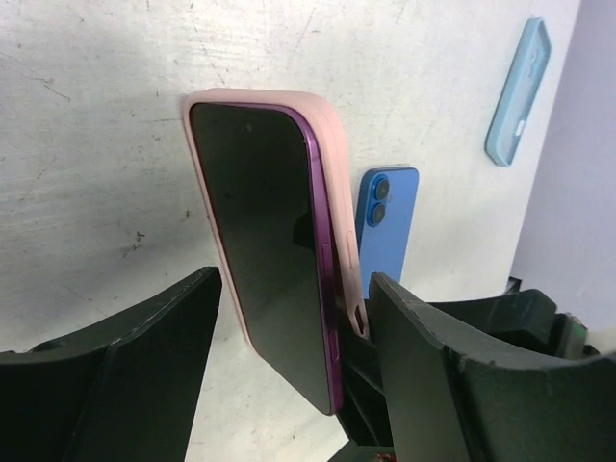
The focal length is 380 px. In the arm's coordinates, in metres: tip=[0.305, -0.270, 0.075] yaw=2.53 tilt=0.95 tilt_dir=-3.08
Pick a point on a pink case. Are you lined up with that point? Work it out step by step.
Pink case: pixel (337, 173)
Where the gripper would land if lowered straight down: (293, 278)
Offset right in the picture ≈ 0.000 m
Offset up in the picture ≈ 0.044 m
Picture right, in the arm's axes = (cos(yaw), sin(yaw)) = (cos(2.53), sin(2.53)) = (-0.819, 0.574)
Picture up, in the arm's axes = (-sin(yaw), cos(yaw)) = (-0.574, -0.819)
Move = offset right · picture right + offset up · picture up = 0.000 · (-0.819, 0.574) + 0.044 · (-0.574, -0.819) = (-0.025, -0.036) m
Goal = tip + move = (0.305, -0.270) + (-0.025, -0.036) = (0.280, -0.306) m
Length of the move = √((-0.025)² + (-0.036)²) = 0.044 m
Lined up (within 0.02 m)? 0.044 ≥ 0.02, so no
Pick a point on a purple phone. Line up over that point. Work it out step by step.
Purple phone: pixel (270, 242)
Where the gripper would land if lowered straight down: (293, 278)
Offset right in the picture ≈ -0.001 m
Offset up in the picture ≈ 0.013 m
Picture right, in the arm's axes = (cos(yaw), sin(yaw)) = (cos(2.53), sin(2.53)) = (-0.819, 0.574)
Picture up, in the arm's axes = (-sin(yaw), cos(yaw)) = (-0.574, -0.819)
Move = offset right · picture right + offset up · picture up = -0.001 · (-0.819, 0.574) + 0.013 · (-0.574, -0.819) = (-0.007, -0.011) m
Goal = tip + move = (0.305, -0.270) + (-0.007, -0.011) = (0.298, -0.281) m
Length of the move = √((-0.007)² + (-0.011)²) = 0.013 m
Lined up before the move (within 0.02 m)? 0.013 < 0.02, so yes
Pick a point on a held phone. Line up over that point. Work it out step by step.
Held phone: pixel (385, 236)
Where the gripper would land if lowered straight down: (293, 278)
Offset right in the picture ≈ 0.149 m
Offset up in the picture ≈ -0.035 m, after correcting for the viewing angle (in raw pixels, the point is above the landing spot)
Picture right, in the arm's axes = (cos(yaw), sin(yaw)) = (cos(2.53), sin(2.53)) = (-0.819, 0.574)
Picture up, in the arm's axes = (-sin(yaw), cos(yaw)) = (-0.574, -0.819)
Move = offset right · picture right + offset up · picture up = 0.149 · (-0.819, 0.574) + (-0.035) · (-0.574, -0.819) = (-0.102, 0.114) m
Goal = tip + move = (0.305, -0.270) + (-0.102, 0.114) = (0.203, -0.156) m
Length of the move = √((-0.102)² + 0.114²) = 0.153 m
Lined up before the move (within 0.02 m)? 0.153 ≥ 0.02, so no
